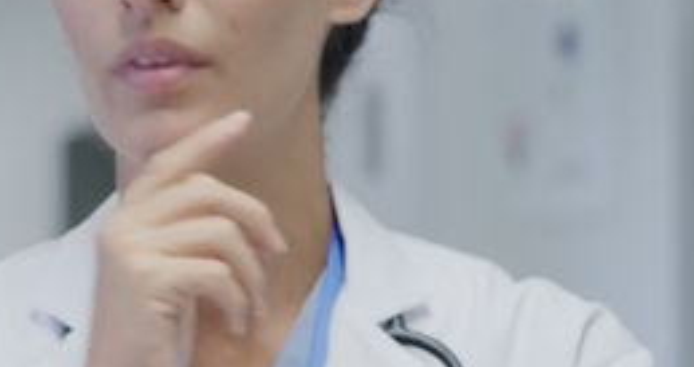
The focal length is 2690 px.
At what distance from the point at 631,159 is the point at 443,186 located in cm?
58

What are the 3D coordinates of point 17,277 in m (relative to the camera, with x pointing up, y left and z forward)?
(-0.05, 0.17, 1.37)

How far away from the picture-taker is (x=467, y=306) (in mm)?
1400

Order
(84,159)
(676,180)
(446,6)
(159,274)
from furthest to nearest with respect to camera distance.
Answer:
1. (84,159)
2. (446,6)
3. (676,180)
4. (159,274)

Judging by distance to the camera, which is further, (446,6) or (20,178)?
(20,178)

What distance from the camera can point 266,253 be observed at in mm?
1287

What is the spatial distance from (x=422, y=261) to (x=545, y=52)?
2.49m

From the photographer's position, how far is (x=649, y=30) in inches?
144

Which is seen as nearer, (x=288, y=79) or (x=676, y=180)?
(x=288, y=79)

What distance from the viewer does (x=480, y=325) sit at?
4.53 ft

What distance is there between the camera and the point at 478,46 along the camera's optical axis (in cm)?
411

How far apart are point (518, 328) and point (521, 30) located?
262 centimetres

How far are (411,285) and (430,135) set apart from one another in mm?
2852

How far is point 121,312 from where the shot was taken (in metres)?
1.20

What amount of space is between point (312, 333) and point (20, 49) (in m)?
5.42

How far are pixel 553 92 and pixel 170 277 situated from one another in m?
2.70

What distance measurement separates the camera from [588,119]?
3763 millimetres

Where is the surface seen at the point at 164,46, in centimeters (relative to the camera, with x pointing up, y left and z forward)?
(6, 8, 124)

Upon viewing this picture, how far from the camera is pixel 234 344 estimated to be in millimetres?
1355

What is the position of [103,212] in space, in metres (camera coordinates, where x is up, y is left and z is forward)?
(-0.01, 0.12, 1.36)

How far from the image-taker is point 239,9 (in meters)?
1.26

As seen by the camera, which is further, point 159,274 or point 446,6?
point 446,6

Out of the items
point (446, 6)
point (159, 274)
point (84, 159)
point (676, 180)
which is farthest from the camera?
point (84, 159)
